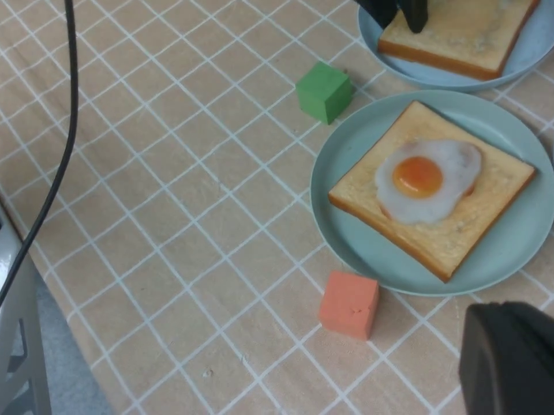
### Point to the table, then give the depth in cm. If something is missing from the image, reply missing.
(429, 355), 36.7 cm

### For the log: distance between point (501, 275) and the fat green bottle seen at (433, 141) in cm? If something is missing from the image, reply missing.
missing

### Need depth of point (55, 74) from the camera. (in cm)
~58.3 cm

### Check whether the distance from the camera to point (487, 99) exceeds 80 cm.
no

